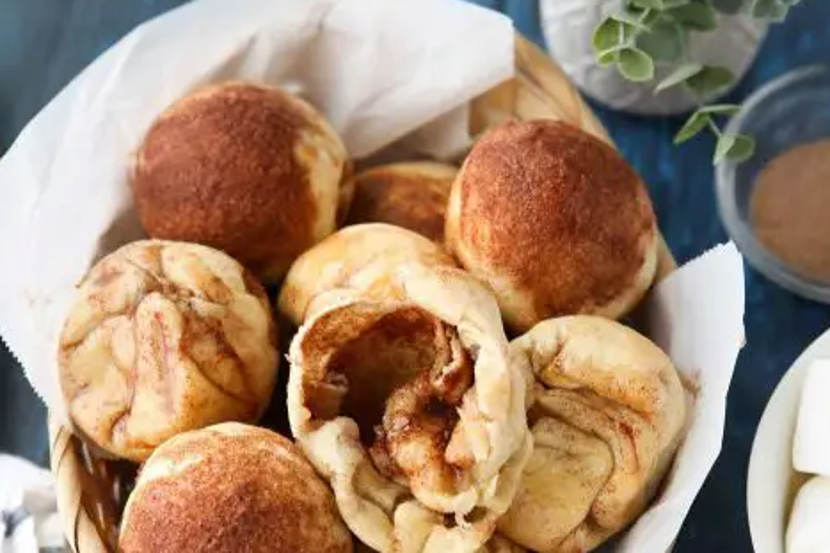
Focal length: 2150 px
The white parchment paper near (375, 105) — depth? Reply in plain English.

Around 23.6 inches.

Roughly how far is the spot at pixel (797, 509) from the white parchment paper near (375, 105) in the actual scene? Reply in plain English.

6.4 inches or so.

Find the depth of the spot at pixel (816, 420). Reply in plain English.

The camera is 21.0 inches from the spot at pixel (816, 420).

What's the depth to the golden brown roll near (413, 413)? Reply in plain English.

Approximately 19.7 inches.

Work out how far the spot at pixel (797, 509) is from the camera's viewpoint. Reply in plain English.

Depth: 21.2 inches.

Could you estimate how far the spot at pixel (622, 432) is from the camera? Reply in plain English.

About 20.4 inches from the camera.

